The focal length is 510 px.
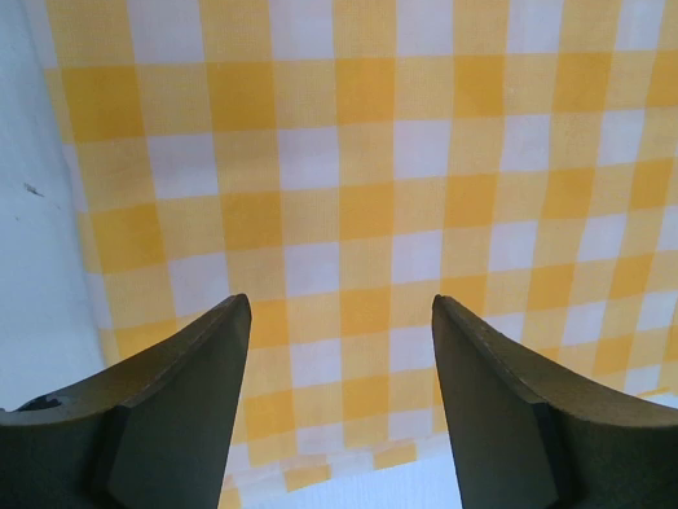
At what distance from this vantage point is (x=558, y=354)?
0.937ft

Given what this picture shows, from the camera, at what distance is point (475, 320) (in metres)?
0.121

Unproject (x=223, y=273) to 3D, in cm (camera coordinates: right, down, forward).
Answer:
(-5.1, 0.8, 22.4)

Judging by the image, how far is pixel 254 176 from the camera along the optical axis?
0.210 meters

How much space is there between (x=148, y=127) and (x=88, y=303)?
83mm

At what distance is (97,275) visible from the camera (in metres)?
0.208

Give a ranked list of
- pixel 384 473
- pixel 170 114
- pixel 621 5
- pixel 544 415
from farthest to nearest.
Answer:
pixel 384 473 > pixel 621 5 > pixel 170 114 > pixel 544 415

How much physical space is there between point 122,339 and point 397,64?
6.52 inches

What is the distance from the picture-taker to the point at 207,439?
0.107m

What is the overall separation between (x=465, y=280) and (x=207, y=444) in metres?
0.173

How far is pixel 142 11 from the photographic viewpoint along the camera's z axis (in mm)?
179

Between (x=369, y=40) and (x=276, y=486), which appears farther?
(x=276, y=486)

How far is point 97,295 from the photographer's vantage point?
0.211m

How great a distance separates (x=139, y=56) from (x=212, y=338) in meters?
0.124

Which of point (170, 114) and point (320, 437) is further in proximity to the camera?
point (320, 437)

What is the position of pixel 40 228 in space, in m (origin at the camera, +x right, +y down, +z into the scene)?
(-0.120, -0.010, 0.204)

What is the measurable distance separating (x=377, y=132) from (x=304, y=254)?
6.2 centimetres

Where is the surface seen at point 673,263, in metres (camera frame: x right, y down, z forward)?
(0.187, 0.005, 0.278)

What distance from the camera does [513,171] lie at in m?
0.234

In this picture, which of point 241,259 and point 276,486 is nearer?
point 241,259

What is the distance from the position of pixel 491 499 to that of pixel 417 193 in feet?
0.507

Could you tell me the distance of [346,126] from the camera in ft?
0.689

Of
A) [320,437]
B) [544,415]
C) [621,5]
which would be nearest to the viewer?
[544,415]
